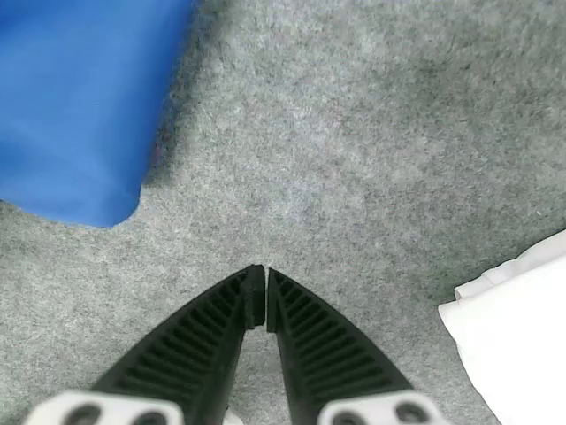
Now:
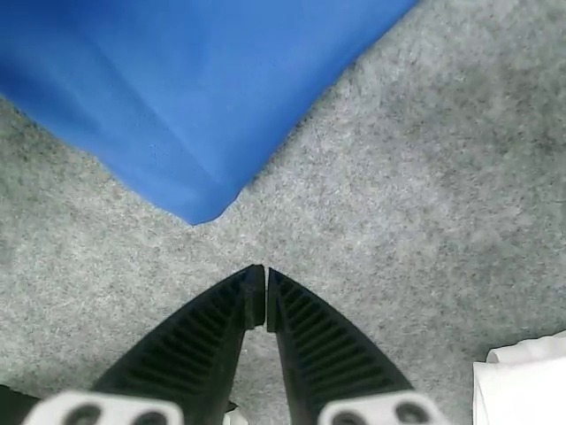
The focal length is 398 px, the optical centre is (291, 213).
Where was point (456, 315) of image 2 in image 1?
[408, 262]
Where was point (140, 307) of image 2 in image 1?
[106, 324]
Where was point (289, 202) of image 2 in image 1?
[208, 187]
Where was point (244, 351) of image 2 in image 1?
hidden
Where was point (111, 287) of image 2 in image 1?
[75, 310]
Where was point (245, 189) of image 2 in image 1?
[164, 186]
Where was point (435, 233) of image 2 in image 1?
[354, 183]
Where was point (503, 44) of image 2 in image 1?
out of view
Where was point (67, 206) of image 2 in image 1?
[15, 242]
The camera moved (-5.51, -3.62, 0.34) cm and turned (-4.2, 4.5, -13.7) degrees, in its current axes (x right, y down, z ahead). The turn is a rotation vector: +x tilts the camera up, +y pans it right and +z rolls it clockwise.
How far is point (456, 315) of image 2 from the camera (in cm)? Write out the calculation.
Same point in image 1: (408, 262)
Lens distortion: small
Without the rotation = (408, 262) rotated by (4.2, -4.5, 13.7) degrees = (363, 254)
Parallax in x = 363 - 456 = -93 px
Pixels from centre = 363 - 291 = 72 px
Depth = (focal length * move right - pixels from centre * move ahead) / parallax = (398 * (-5.51) - 72 * 0.34) / (-93) = (-2192.98 - 24.48) / (-93) = -2217.46 / (-93) = 23.8 cm
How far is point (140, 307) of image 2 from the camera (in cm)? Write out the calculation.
Same point in image 1: (106, 324)
Lens distortion: small
Without the rotation = (106, 324) rotated by (4.2, -4.5, 13.7) degrees = (51, 246)
Parallax in x = 51 - 140 = -89 px
Pixels from centre = 51 - 291 = -240 px
Depth = (focal length * move right - pixels from centre * move ahead) / parallax = (398 * (-5.51) - (-240) * 0.34) / (-89) = (-2192.98 - (-81.6)) / (-89) = -2111.38 / (-89) = 23.7 cm
